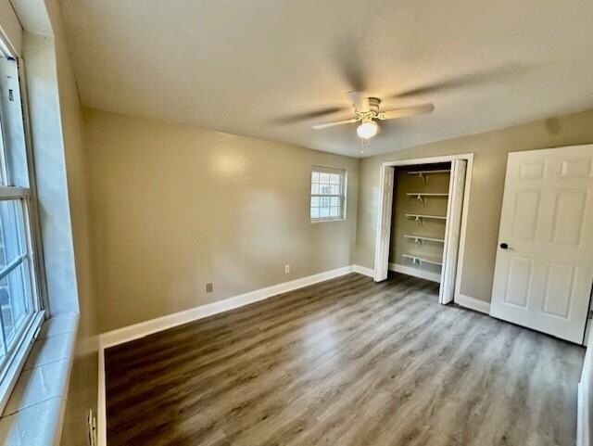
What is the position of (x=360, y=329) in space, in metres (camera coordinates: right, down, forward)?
(0.72, 1.19, 2.95)

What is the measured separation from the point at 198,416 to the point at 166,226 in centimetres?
176

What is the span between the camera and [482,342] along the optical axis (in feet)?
9.04

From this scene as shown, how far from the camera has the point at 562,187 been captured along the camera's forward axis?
2.76 meters

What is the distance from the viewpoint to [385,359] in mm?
2432

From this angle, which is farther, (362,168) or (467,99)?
(362,168)

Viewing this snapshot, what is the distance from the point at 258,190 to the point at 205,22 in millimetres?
2192

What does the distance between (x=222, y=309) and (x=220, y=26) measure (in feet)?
9.45

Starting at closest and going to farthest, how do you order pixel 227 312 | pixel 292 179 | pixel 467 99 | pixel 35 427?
pixel 35 427 → pixel 467 99 → pixel 227 312 → pixel 292 179

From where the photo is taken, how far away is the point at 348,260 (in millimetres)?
4980

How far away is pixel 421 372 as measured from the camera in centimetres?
227

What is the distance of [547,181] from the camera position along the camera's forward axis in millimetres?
2848

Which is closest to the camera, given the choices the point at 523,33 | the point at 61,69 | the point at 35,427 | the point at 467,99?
the point at 35,427

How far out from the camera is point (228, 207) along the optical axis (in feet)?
10.6

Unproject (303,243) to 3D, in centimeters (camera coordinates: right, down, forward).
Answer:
(11, 32, 417)

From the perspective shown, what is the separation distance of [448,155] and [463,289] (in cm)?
187

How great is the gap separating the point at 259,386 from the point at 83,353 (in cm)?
125

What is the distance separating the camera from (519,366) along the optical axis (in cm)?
237

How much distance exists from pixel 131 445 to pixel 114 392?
53cm

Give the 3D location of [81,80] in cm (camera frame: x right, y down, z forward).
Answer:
(-150, -99, 183)

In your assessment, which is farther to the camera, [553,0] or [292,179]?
[292,179]

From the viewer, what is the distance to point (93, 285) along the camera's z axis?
2188 millimetres
